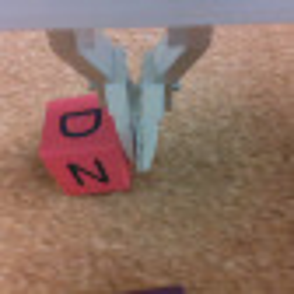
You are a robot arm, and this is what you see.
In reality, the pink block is 0.034 m wide.
